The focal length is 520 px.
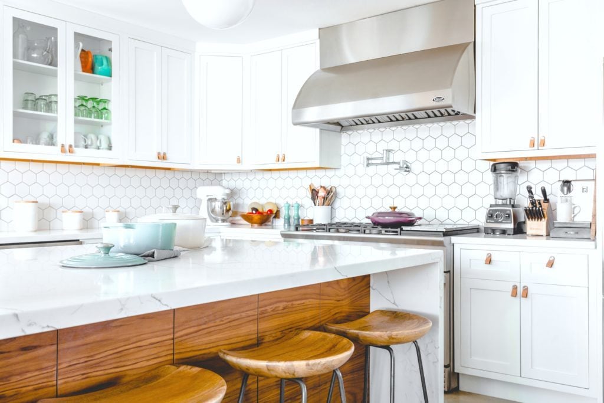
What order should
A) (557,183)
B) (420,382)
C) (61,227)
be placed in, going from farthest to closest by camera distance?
(61,227) > (557,183) > (420,382)

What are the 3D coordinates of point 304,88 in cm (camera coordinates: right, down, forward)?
(2, -82, 380)

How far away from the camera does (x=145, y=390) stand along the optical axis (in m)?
1.19

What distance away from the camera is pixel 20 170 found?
360 centimetres

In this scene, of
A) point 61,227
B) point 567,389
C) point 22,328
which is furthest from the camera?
point 61,227

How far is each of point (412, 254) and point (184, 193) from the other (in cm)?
311

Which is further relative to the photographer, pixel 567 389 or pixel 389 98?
pixel 389 98

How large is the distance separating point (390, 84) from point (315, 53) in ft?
2.82

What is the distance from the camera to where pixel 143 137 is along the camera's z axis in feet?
12.9

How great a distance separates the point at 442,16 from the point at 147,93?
2190mm

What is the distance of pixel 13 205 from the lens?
11.6 ft

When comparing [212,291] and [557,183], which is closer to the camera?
[212,291]

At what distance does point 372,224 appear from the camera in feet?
11.8

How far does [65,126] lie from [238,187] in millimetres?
1706

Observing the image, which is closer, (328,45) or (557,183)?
(557,183)

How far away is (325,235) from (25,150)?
1.99m

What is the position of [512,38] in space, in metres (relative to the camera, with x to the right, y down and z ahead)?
(1.25, -0.97, 3.12)

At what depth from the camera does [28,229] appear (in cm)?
348

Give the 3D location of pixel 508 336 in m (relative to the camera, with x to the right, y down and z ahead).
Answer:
(1.13, 0.74, 2.87)

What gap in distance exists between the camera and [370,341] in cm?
173

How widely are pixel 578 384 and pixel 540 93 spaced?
160 cm

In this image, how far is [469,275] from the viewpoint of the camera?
298 centimetres

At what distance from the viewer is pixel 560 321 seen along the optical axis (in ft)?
8.91
